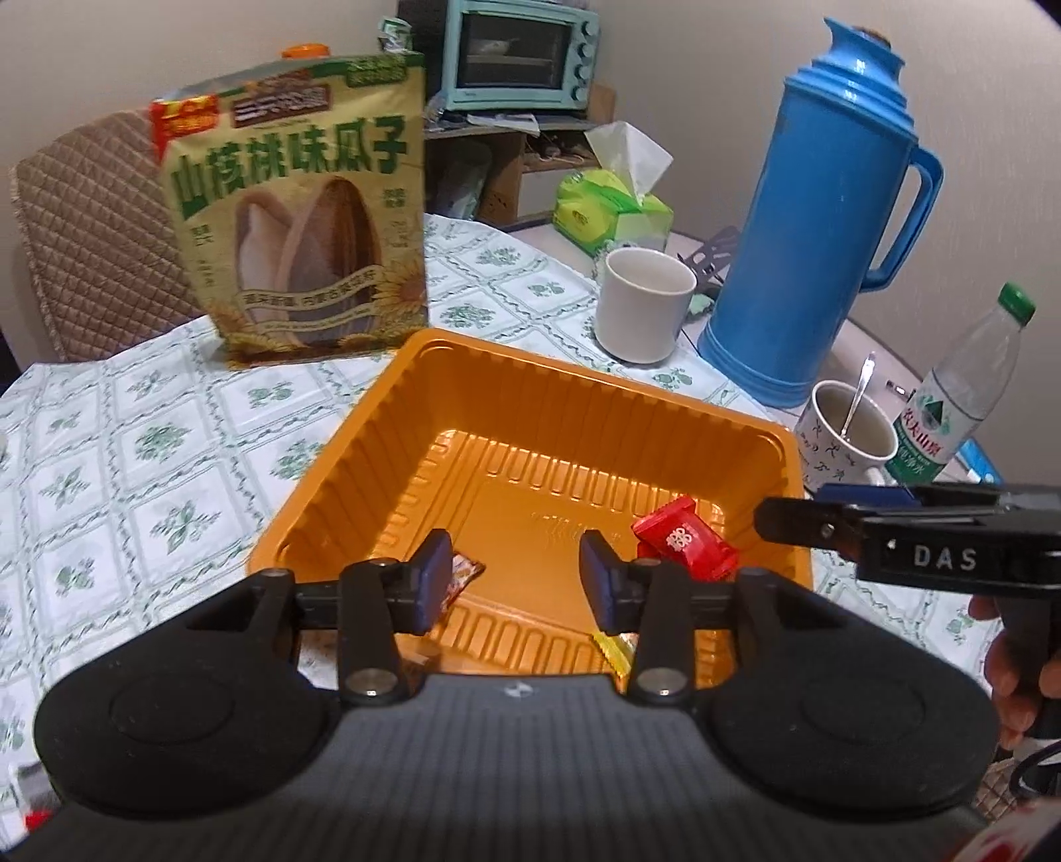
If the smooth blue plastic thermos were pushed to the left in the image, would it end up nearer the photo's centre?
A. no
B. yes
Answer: B
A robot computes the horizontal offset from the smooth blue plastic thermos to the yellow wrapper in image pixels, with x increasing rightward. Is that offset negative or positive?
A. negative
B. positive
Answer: A
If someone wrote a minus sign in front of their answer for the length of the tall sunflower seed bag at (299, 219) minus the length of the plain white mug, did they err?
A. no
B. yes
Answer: B
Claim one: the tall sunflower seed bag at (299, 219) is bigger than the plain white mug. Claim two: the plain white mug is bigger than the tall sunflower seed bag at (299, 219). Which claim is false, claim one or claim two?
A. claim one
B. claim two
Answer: B
